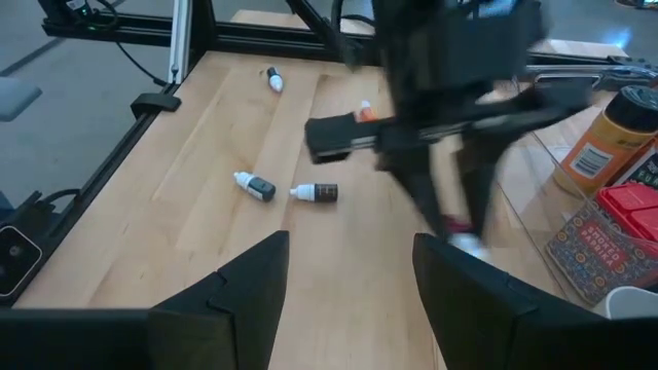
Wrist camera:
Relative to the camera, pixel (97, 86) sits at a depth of 1862 mm.
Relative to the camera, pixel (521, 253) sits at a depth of 317 mm.
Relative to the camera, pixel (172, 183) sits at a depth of 357 mm.
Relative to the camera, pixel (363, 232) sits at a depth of 325 mm.
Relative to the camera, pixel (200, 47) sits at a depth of 542 mm.
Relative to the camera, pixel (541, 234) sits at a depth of 331 mm.
